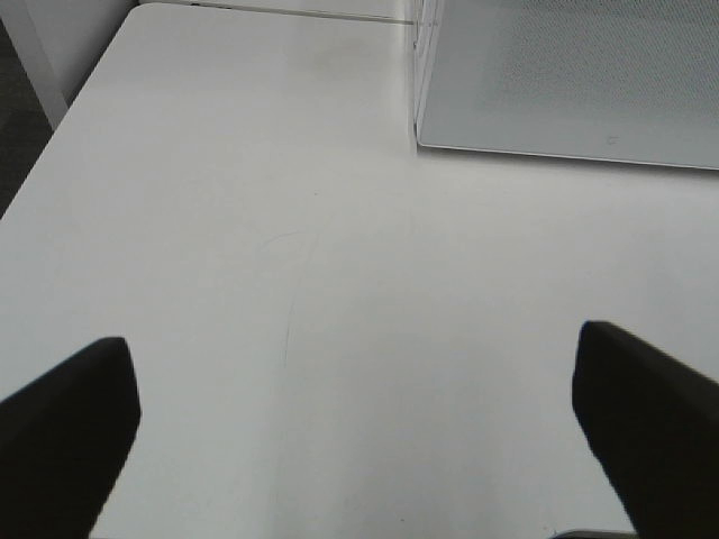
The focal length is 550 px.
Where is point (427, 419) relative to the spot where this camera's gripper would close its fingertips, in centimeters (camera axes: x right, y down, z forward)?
(4.7, 8.6, 25.5)

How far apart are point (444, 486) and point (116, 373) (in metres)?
0.287

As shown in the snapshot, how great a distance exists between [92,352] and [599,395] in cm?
10.0

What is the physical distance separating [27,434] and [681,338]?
1.499ft

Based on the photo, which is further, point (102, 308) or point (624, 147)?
point (624, 147)

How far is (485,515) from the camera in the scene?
0.340m

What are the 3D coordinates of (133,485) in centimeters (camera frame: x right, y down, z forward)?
(-13.6, 14.6, 33.9)

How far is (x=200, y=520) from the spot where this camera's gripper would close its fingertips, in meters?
0.262

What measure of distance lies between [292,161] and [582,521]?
1.229 ft

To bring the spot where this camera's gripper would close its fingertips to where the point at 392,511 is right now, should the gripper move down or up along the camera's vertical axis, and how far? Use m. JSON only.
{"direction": "down", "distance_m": 0.130}

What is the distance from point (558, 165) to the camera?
1.806 ft

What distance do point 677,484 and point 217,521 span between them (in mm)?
302

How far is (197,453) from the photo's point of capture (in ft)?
1.159

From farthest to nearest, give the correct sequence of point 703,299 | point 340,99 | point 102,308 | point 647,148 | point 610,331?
1. point 340,99
2. point 647,148
3. point 703,299
4. point 102,308
5. point 610,331

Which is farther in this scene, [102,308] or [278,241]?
[278,241]

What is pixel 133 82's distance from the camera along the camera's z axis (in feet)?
1.983

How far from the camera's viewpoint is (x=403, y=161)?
0.545 meters

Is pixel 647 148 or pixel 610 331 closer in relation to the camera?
pixel 610 331

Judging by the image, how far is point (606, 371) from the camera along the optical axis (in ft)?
0.356

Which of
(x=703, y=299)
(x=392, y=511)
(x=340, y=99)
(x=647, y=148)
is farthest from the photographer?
(x=340, y=99)

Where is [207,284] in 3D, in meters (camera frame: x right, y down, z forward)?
(-0.118, 0.031, 0.437)

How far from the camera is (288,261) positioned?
45.7 centimetres

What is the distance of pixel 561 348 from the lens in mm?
418

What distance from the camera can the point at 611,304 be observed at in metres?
0.445

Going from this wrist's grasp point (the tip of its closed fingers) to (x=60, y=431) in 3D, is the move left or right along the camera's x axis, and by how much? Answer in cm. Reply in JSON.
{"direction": "left", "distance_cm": 4.9}

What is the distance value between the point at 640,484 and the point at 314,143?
1.597ft

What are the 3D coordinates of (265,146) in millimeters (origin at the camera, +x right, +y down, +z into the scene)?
(-90, -97, 547)
